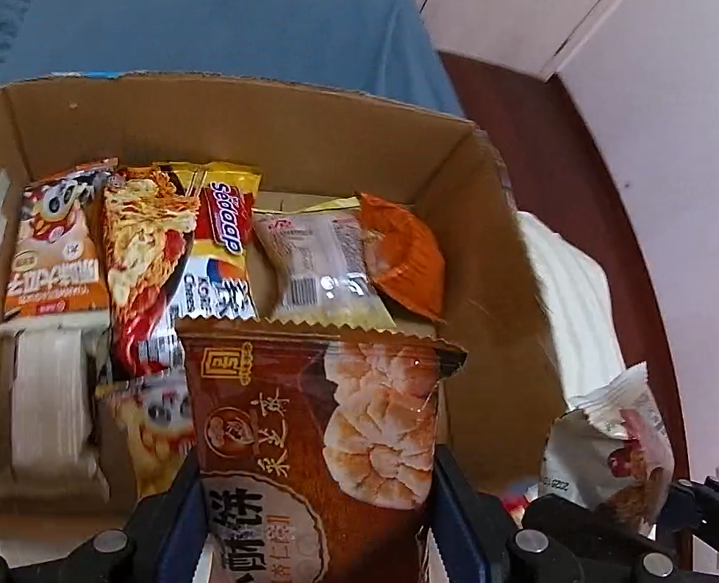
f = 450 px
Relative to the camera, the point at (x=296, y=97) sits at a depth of 28 centimetres.
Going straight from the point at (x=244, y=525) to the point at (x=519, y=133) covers 205 centimetres.
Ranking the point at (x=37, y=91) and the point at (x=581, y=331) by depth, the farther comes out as the point at (x=581, y=331).
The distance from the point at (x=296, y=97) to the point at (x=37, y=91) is 18 centimetres.
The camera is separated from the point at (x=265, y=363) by 10 centimetres.
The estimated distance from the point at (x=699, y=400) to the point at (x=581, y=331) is 159 centimetres.
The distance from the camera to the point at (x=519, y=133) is 185 centimetres.
